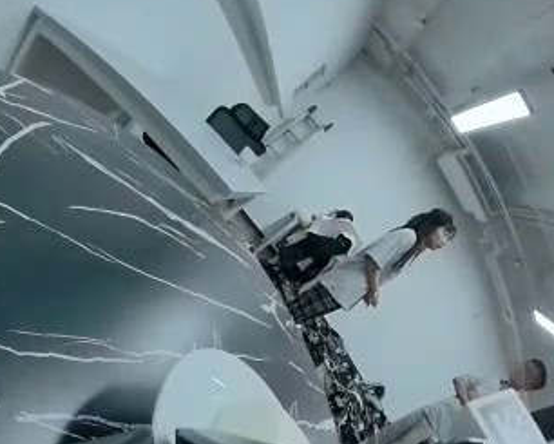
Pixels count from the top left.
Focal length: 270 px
How far from the camera would you say the spot at (297, 191) is? Tell me briefly. 4.57m, roughly.
How far from the camera would you say the spot at (136, 381) is? Tell me briefly. 0.14m, roughly.
How far from the camera would you say the spot at (203, 319) is? Tell me briefly. 0.26m, roughly.
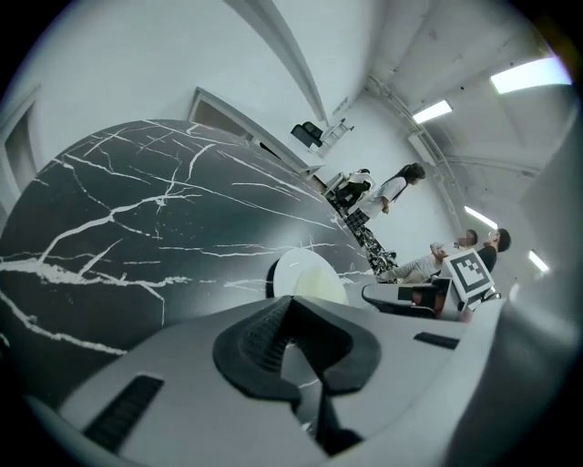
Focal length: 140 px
How far from the camera would you say the spot at (317, 136) is? Tell me briefly. 1.88m, roughly.
How far from the camera would you say the spot at (256, 173) is? Tell me briefly. 0.32m, roughly.
How far from the camera would you say the spot at (322, 208) is? Tell me briefly. 0.48m, roughly.
